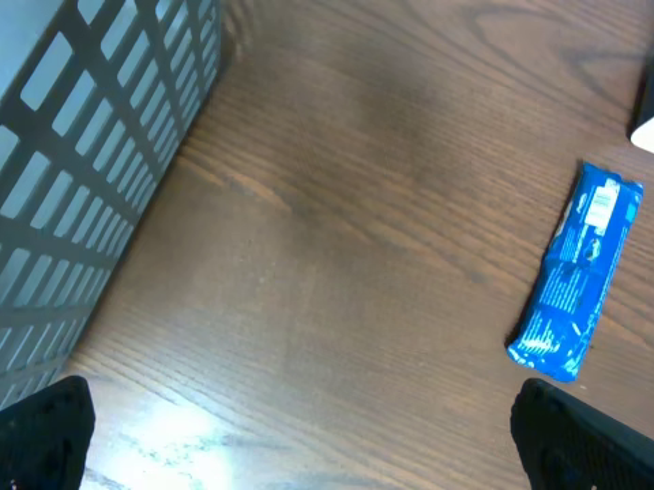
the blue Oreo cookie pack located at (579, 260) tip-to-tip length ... 7.3in.
